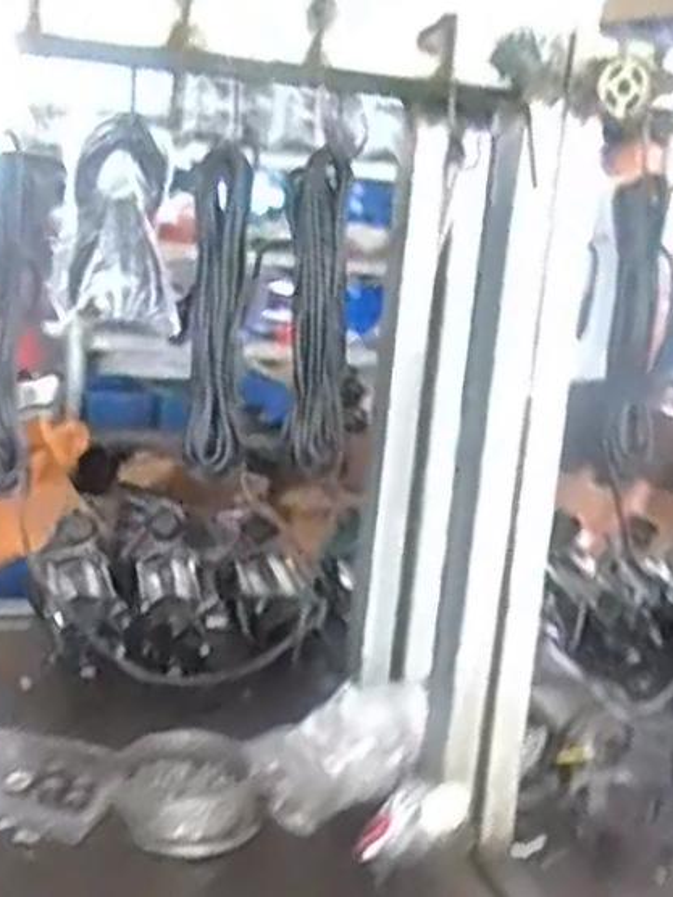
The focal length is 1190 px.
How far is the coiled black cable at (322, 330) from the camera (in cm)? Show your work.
Opposite edges: (320, 148), (314, 473)
Real size ≈ 37.1 cm
Size in pixels = √((320 - 314)² + (473 - 148)²) = 325 px
Distance = focal length × real size / size in pixels = 1190 × 37.1 / 325 = 135.8 cm
